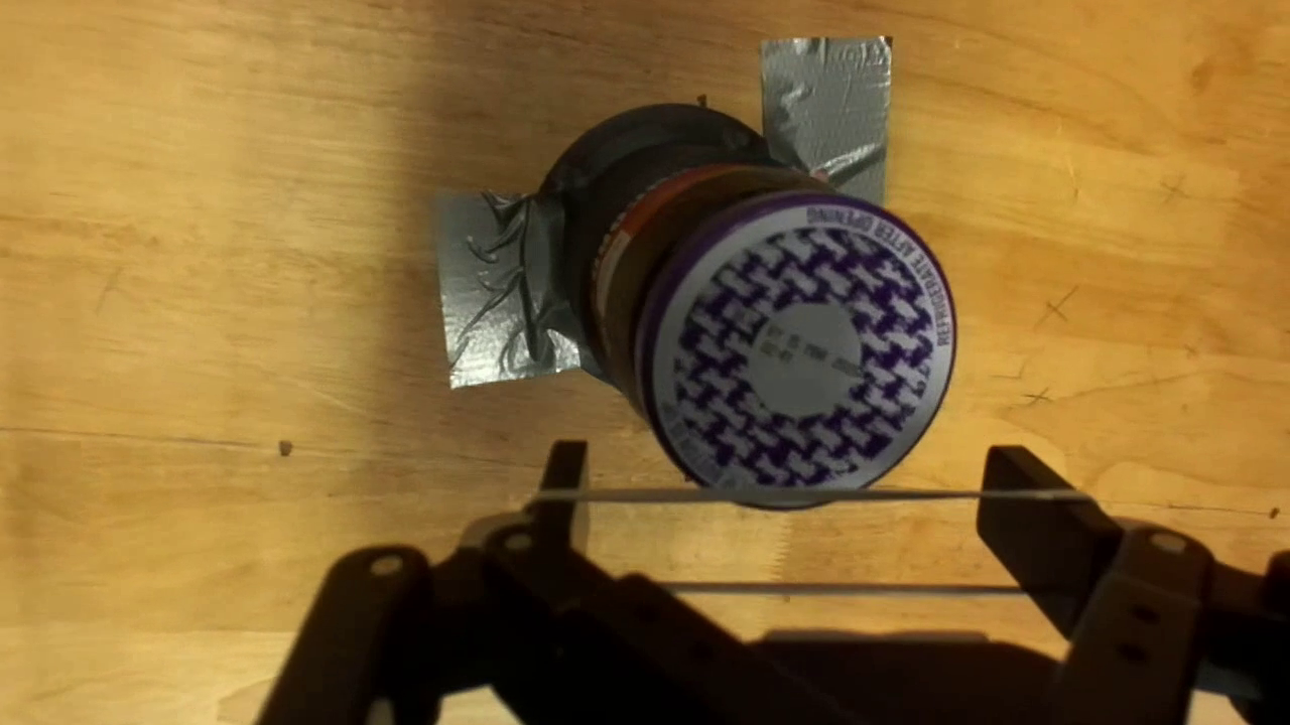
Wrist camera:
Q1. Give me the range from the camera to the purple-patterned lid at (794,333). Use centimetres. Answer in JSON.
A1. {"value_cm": 14.4}

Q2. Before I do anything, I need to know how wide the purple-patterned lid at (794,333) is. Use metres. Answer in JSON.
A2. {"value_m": 0.065}

